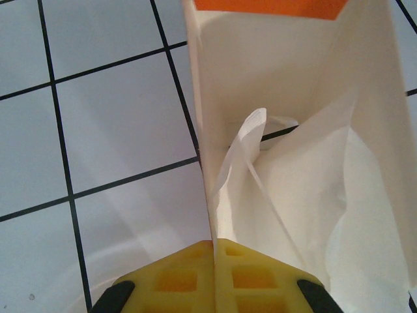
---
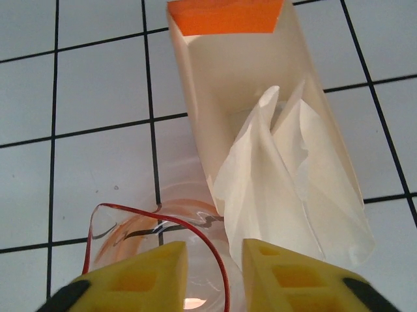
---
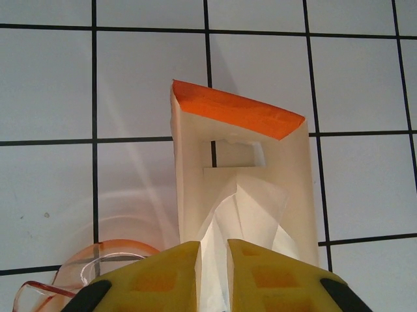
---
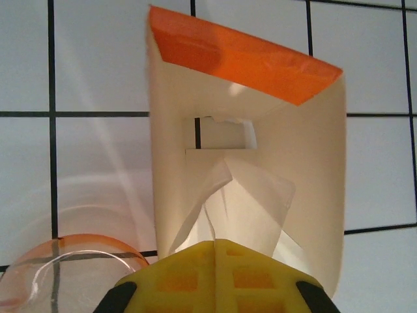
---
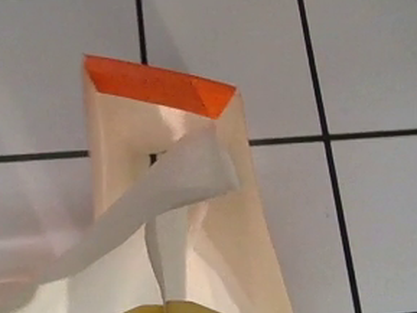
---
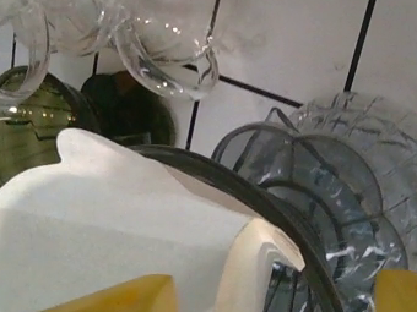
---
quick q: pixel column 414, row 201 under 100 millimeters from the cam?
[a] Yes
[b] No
b
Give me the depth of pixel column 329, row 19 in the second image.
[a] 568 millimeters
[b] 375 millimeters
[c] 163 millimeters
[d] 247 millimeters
d
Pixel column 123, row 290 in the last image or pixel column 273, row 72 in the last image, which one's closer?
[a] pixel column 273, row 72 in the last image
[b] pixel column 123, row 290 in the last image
b
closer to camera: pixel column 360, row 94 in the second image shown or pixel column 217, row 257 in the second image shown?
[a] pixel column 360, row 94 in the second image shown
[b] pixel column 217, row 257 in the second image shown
b
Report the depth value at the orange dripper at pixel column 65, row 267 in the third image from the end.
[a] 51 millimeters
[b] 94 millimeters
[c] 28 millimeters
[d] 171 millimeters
d
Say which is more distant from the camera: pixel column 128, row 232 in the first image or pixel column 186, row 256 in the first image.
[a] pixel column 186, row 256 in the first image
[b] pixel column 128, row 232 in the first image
b
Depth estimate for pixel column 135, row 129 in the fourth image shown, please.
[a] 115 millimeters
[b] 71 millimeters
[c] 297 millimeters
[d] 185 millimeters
d
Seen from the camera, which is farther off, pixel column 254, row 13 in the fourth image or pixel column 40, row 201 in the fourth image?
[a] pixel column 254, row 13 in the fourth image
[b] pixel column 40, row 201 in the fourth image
a
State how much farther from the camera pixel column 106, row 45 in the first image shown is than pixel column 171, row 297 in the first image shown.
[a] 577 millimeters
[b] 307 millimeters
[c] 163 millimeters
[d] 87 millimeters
c
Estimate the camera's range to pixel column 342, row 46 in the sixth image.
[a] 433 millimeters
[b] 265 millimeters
b
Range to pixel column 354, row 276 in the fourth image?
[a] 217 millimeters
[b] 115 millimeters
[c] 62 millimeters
a
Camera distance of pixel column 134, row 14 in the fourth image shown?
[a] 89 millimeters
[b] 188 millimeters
b
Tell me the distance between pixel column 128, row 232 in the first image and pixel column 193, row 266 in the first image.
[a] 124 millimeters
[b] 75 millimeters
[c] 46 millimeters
a
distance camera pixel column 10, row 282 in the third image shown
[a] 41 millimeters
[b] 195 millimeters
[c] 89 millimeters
b
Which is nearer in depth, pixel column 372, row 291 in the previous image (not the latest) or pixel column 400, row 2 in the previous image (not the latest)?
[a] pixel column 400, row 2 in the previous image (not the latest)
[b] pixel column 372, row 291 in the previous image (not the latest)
b
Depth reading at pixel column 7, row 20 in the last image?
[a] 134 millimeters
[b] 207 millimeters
b
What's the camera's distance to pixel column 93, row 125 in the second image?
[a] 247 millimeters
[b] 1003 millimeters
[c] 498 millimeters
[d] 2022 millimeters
a
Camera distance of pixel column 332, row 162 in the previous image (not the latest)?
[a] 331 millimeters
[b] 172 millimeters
a
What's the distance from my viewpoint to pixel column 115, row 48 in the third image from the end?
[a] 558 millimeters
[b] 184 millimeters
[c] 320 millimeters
b
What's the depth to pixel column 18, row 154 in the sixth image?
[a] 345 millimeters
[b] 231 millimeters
a
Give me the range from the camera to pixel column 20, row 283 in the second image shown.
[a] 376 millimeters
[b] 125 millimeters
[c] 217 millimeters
c
